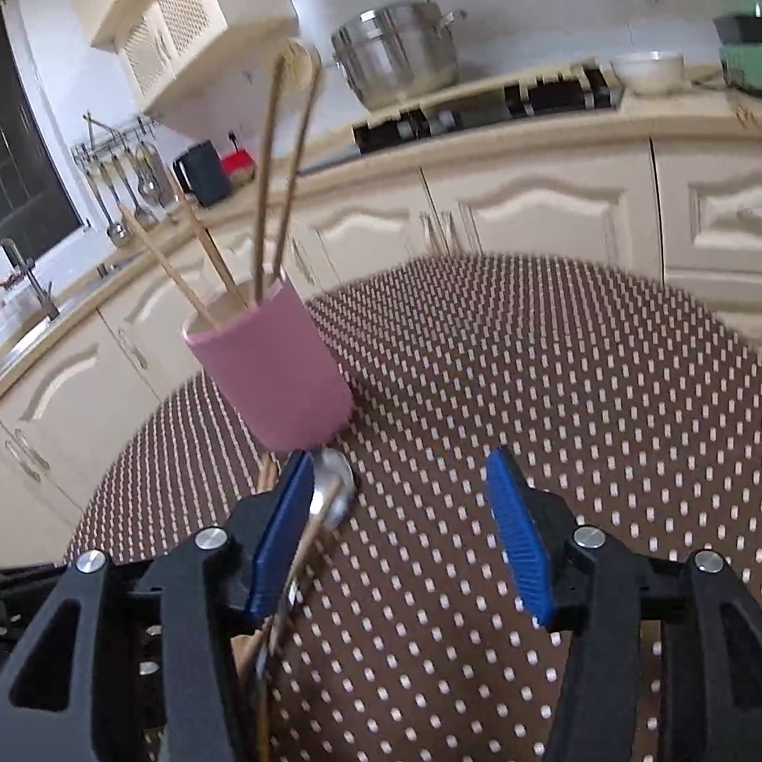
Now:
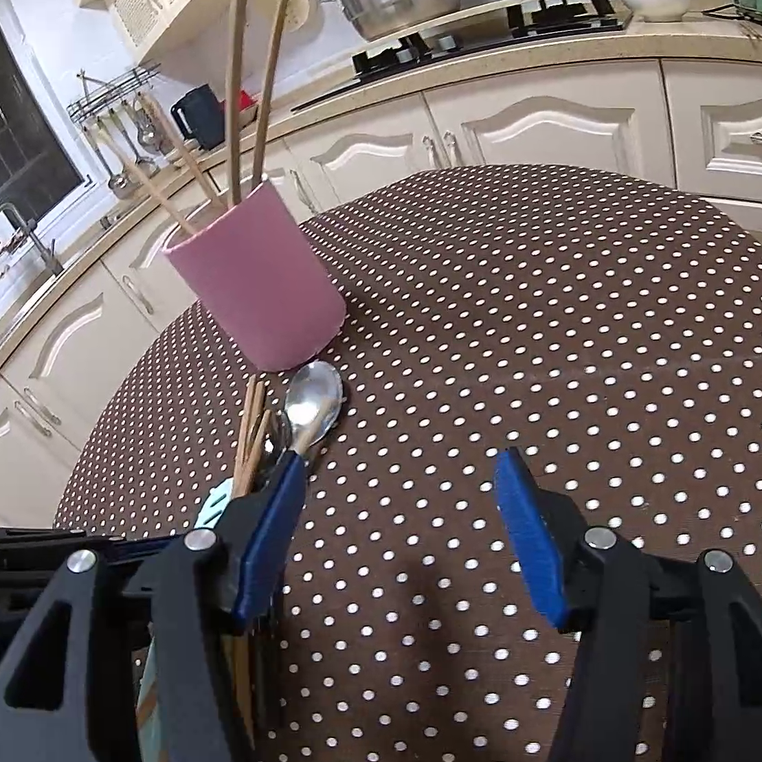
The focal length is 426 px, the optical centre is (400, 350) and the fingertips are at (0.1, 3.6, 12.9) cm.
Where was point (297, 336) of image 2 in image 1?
[307, 423]
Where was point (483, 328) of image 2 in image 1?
[483, 427]
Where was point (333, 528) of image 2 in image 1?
[349, 605]
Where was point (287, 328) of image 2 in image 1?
[300, 417]
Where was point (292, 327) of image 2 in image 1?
[305, 417]
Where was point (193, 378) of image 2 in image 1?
[200, 450]
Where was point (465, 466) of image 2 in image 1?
[468, 553]
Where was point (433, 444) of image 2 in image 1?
[439, 534]
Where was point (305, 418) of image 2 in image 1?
[319, 507]
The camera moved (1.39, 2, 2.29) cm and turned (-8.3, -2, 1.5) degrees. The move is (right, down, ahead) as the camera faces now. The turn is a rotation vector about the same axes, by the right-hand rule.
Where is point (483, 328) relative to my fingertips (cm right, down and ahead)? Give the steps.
Same point in image 1: (483, 427)
Lens distortion: too large to triangulate
Depth by eye: about 22.5 cm
Right of the camera = (x - centre x) * depth / focal length = (483 - 400) * 22.5 / 426 = 4.4 cm
Down from the camera = (y - centre y) * depth / focal length = (328 - 350) * 22.5 / 426 = -1.2 cm
From the fingertips = (right, down, depth) - fingertips = (4.4, -1.2, 22.5) - (0.1, 3.6, 12.9) = (4.3, -4.8, 9.6) cm
If I closed now, would that point be between the fingertips? no
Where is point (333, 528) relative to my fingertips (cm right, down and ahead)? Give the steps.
Same point in image 1: (349, 605)
Lens distortion: large, but it mostly cancels out here
Corrected for the turn = (349, 605) rotated by (8.3, 2, -1.5) degrees = (373, 528)
Parallax in x = 373 - 333 = 40 px
Pixels from centre = 373 - 400 = -27 px
Depth = (focal length * move right - pixels from centre * move ahead) / parallax = (426 * 1.39 - (-27) * 2.29) / 40 = (592.14 - (-61.83)) / 40 = 653.97 / 40 = 16.3 cm
Right of the camera: about -2.8 cm
Down from the camera: about 7.4 cm
From the fingertips = (right, down, depth) - fingertips = (-2.8, 7.4, 16.3) - (0.1, 3.6, 12.9) = (-2.9, 3.8, 3.4) cm
If I closed now, would that point be between the fingertips? no
